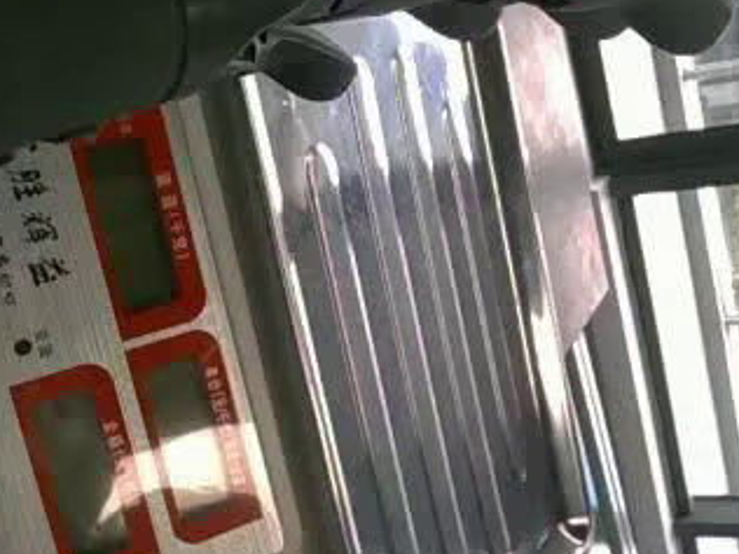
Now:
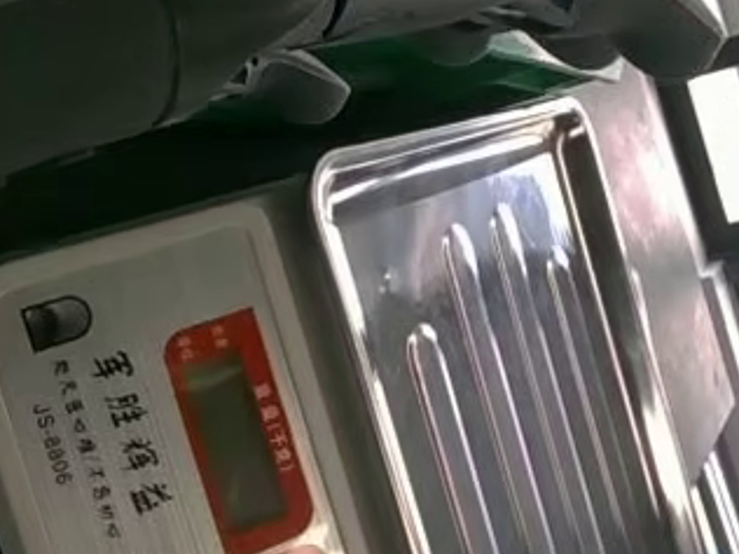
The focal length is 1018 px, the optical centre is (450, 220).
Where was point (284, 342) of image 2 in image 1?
[187, 137]
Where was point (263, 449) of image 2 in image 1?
[160, 235]
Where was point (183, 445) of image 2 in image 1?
[83, 224]
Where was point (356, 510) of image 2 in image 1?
[247, 305]
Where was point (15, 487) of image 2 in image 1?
out of view
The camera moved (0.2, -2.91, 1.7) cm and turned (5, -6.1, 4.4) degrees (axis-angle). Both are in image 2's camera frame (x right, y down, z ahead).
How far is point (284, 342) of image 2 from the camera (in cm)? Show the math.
Match in image 1: (187, 137)
Lens distortion: small
Without the rotation = (187, 137) rotated by (-5, 6.1, -4.4) degrees = (298, 243)
Disparity in y = 243 - 342 = -99 px
Pixels from centre = 243 - 220 = 23 px
Depth = (focal length * move down - pixels from centre * move ahead) / disparity = (1018 * (-2.91) - 23 * 1.7) / (-99) = (-2962.38 - 39.1) / (-99) = -3001.48 / (-99) = 30.3 cm
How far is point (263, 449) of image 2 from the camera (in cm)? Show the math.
Match in image 1: (160, 235)
Lens distortion: small
Without the rotation = (160, 235) rotated by (-5, 6.1, -4.4) degrees = (278, 341)
Disparity in y = 341 - 449 = -108 px
Pixels from centre = 341 - 220 = 121 px
Depth = (focal length * move down - pixels from centre * move ahead) / disparity = (1018 * (-2.91) - 121 * 1.7) / (-108) = (-2962.38 - 205.7) / (-108) = -3168.08 / (-108) = 29.3 cm
